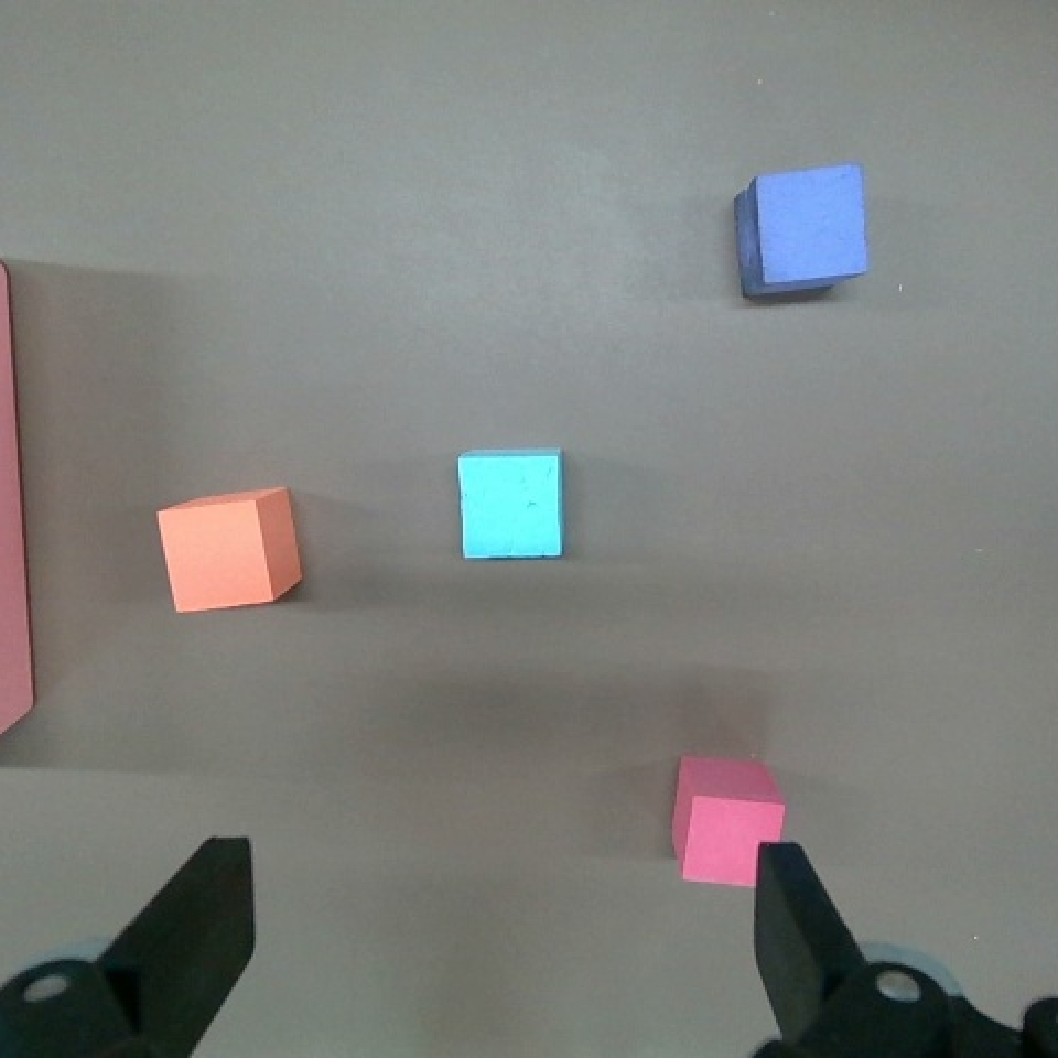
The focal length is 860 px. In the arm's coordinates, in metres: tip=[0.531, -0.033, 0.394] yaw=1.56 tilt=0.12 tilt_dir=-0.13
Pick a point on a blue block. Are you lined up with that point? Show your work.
Blue block: at (514, 519)
Spot straight below the gripper: (552, 526)
Error right in the picture ~ -0.022 m
Error up in the picture ~ 0.006 m
Picture right, in the arm's axes = (cos(yaw), sin(yaw)) = (cos(1.56), sin(1.56)) = (0.011, 1.000)
Picture up, in the arm's axes = (-sin(yaw), cos(yaw)) = (-1.000, 0.011)
Move = error right * picture right + error up * picture up = -0.022 * (0.011, 1.000) + 0.006 * (-1.000, 0.011) = (-0.006, -0.022) m
Target = tip + move = (0.531, -0.033) + (-0.006, -0.022) = (0.525, -0.055) m
Length of the move = sqrt((-0.006)**2 + (-0.022)**2) = 0.023 m
Lined up (within 0.02 m)? 0.023 >= 0.02, so no
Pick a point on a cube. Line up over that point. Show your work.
Cube: at (230, 545)
Spot straight below the gripper: (552, 526)
Error right in the picture ~ -0.190 m
Error up in the picture ~ -0.007 m
Picture right, in the arm's axes = (cos(yaw), sin(yaw)) = (cos(1.56), sin(1.56)) = (0.011, 1.000)
Picture up, in the arm's axes = (-sin(yaw), cos(yaw)) = (-1.000, 0.011)
Move = error right * picture right + error up * picture up = -0.190 * (0.011, 1.000) + (-0.007) * (-1.000, 0.011) = (0.005, -0.190) m
Target = tip + move = (0.531, -0.033) + (0.005, -0.190) = (0.536, -0.223) m
Length of the move = sqrt(0.005**2 + (-0.190)**2) = 0.190 m
Lined up before moving (within 0.02 m)? 0.190 >= 0.02, so no
